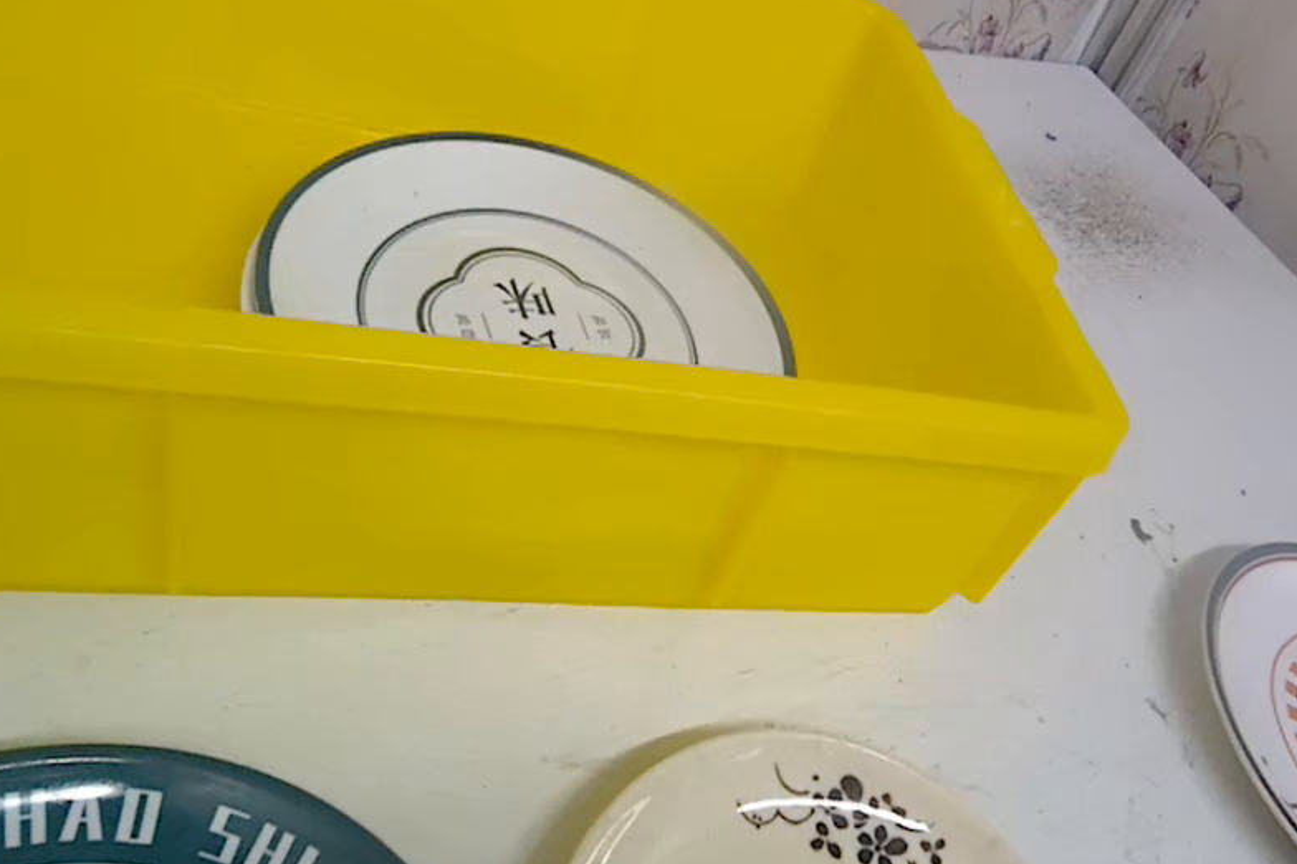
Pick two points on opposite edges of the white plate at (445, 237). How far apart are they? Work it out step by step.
True size ≈ 16.7 cm
Opposite edges: (274, 212), (752, 271)
Size in pixels = √((752 - 274)² + (271 - 212)²) = 482 px
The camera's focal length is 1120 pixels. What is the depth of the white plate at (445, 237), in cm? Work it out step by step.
Distance = focal length · true size / size in pixels = 1120 · 16.7 / 482 = 38.8 cm
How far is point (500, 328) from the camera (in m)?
0.38
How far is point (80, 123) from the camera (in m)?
0.39
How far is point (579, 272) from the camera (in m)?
0.41
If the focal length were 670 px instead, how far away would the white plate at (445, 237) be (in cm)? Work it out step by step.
Distance = focal length · true size / size in pixels = 670 · 16.7 / 482 = 23.2 cm
